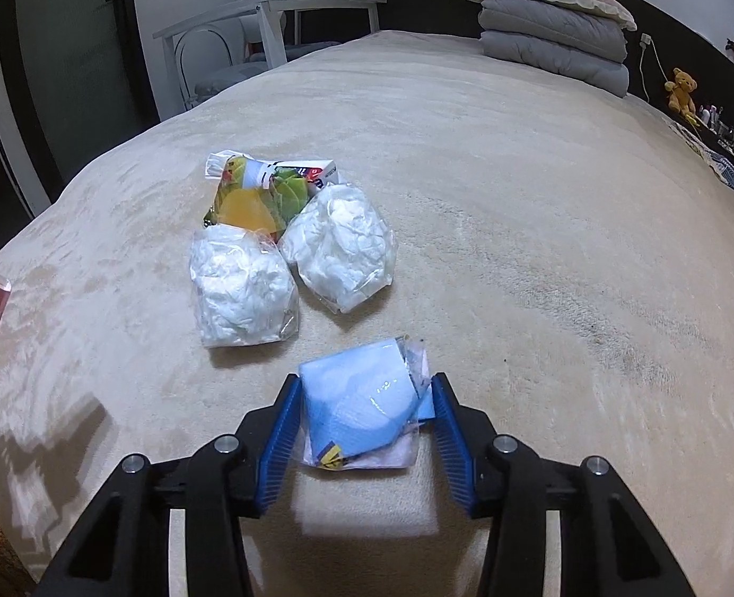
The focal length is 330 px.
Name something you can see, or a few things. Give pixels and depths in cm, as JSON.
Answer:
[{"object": "yellow-green snack wrapper", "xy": [256, 190], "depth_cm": 14.3}]

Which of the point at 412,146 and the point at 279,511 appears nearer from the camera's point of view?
the point at 279,511

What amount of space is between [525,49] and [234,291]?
1282mm

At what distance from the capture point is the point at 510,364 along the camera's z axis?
135 millimetres

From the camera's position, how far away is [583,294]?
0.508ft

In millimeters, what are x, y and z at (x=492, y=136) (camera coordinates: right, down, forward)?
(129, -166, 286)

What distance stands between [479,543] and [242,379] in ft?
0.397

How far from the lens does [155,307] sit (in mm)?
160

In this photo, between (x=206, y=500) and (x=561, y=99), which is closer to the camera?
(x=206, y=500)

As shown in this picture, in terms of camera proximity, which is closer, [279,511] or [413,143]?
[279,511]

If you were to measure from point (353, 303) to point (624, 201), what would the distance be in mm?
268

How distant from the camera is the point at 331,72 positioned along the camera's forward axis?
49.8 cm

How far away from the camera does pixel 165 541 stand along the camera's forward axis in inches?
1.96

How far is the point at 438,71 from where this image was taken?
51.5cm

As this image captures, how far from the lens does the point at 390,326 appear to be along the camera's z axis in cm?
15.1

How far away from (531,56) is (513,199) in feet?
3.648

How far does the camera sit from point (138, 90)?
1.027 meters

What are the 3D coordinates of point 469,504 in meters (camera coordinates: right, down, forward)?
(0.023, 0.046, 0.060)
